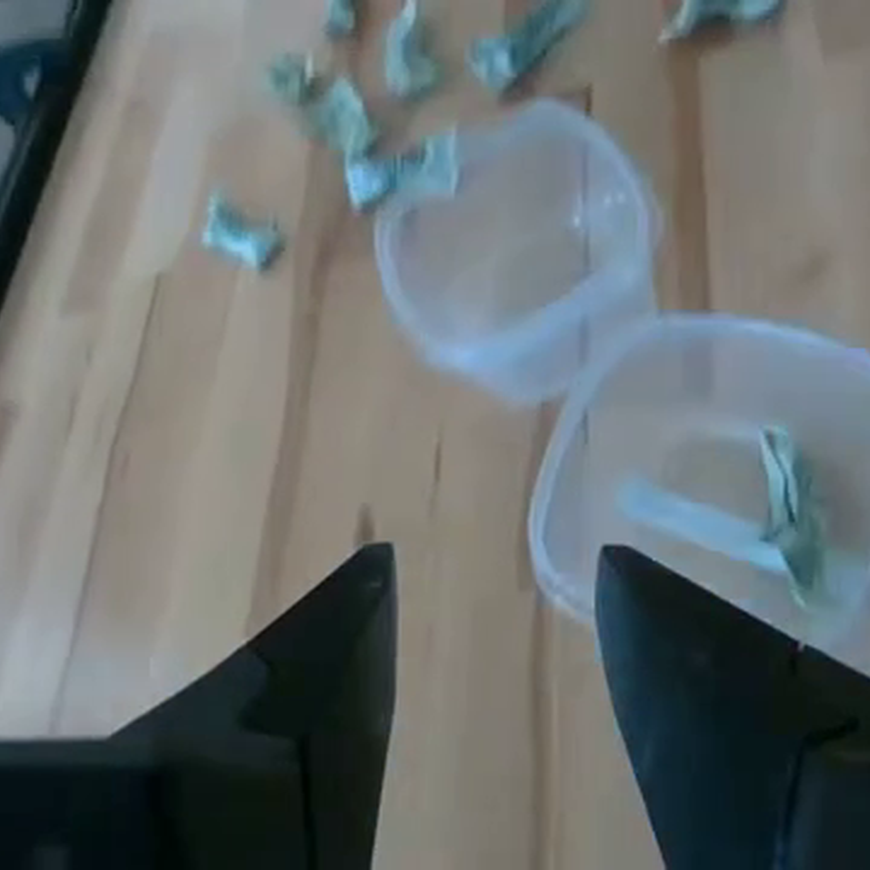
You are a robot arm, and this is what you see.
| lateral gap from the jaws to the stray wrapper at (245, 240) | 9.9 cm to the left |
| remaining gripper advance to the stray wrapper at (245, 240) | 29.2 cm |
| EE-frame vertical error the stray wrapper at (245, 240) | 1.8 cm up |
